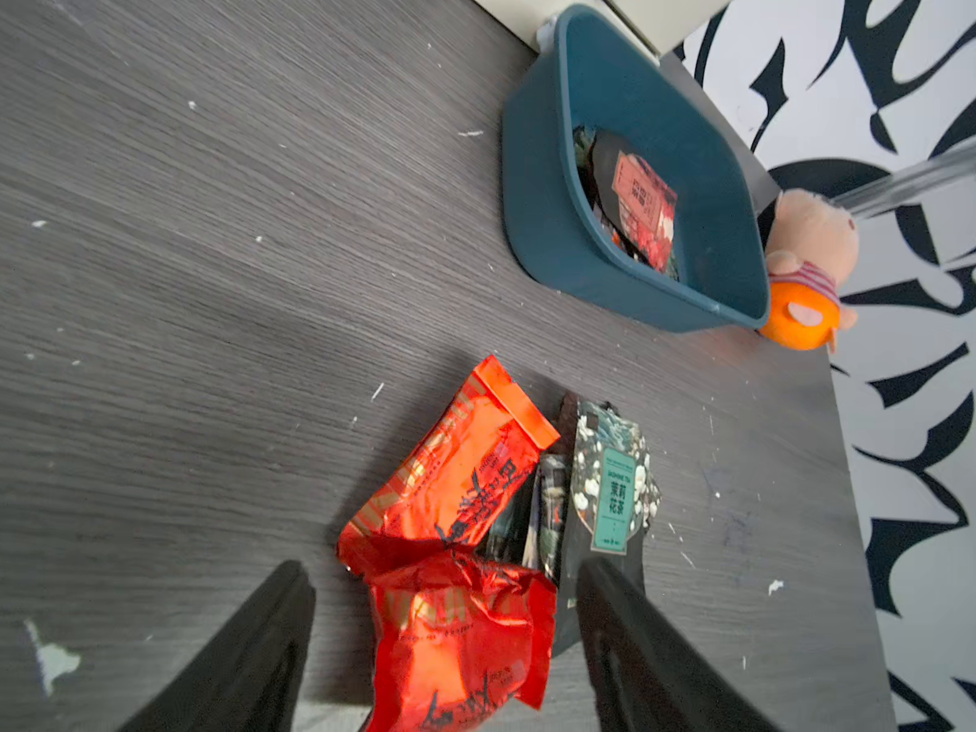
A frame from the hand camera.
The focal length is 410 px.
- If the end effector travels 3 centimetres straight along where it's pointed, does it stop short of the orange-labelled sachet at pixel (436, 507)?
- yes
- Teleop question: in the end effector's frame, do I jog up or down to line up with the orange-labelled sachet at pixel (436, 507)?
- down
